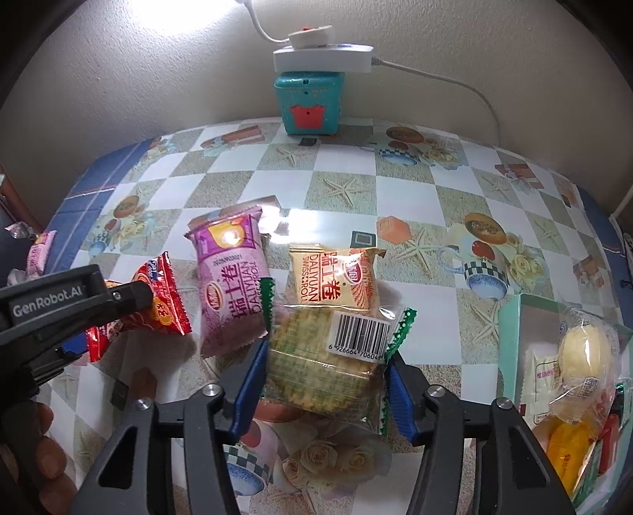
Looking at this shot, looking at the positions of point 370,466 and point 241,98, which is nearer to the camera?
point 370,466

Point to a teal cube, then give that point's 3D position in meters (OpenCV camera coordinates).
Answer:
(309, 103), at (-0.014, -0.204, 0.230)

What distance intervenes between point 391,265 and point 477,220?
0.115 metres

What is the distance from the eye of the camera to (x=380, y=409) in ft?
0.320

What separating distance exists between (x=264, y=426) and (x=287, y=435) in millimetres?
15

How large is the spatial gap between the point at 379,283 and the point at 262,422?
0.125m

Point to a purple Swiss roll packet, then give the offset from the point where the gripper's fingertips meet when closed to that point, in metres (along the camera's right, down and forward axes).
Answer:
(234,285), offset (-0.053, -0.033, 0.009)

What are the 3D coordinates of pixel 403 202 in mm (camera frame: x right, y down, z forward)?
(78, -72, 212)

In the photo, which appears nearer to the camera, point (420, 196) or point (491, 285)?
point (491, 285)

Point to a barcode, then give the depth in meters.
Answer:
(359,335), 0.098 meters

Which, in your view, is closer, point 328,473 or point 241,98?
point 328,473

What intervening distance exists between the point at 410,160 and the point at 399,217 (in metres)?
0.102

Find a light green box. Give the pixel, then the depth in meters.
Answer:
(510,349), 0.122 meters

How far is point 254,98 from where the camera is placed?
28.4cm

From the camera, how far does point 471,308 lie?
0.160 m

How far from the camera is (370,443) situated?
12.2 cm

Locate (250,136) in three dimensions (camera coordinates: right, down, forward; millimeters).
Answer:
(-98, -199, 286)

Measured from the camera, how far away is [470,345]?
0.148 m

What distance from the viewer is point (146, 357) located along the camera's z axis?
14.8cm

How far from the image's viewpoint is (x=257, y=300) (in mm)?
138

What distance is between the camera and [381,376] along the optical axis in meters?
0.098
